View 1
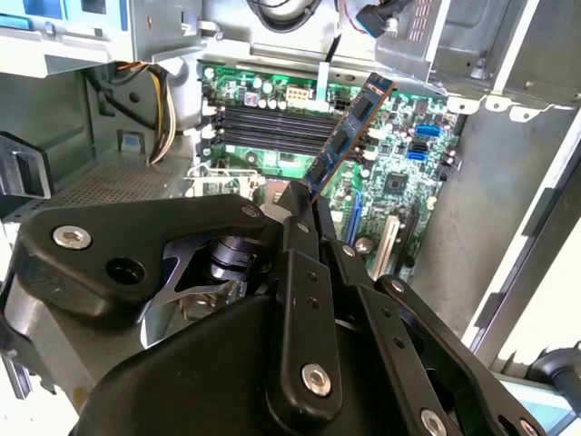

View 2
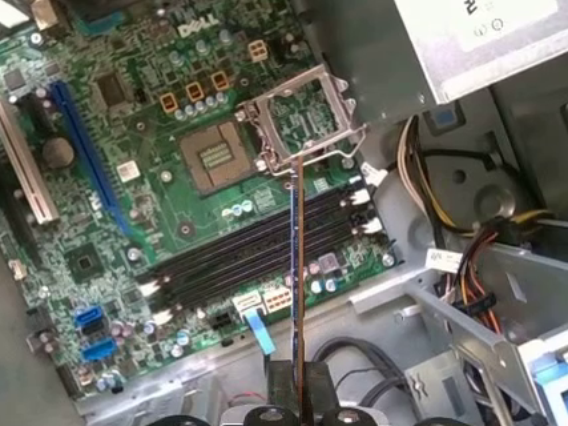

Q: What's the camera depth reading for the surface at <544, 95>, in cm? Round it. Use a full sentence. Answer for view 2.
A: The distance between the lens and the surface at <544, 95> is 31 centimeters.
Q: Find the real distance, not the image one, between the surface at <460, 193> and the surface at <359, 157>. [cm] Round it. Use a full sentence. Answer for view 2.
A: The distance from the surface at <460, 193> to the surface at <359, 157> is 8 centimeters.
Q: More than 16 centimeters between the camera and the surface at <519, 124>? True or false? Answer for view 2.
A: true
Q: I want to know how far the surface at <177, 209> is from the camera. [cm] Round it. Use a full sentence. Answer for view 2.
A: The camera's distance to the surface at <177, 209> comes out to 35 centimeters.
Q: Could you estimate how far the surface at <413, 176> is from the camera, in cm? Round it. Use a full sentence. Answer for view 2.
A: The camera sees the surface at <413, 176> at a depth of 36 centimeters.
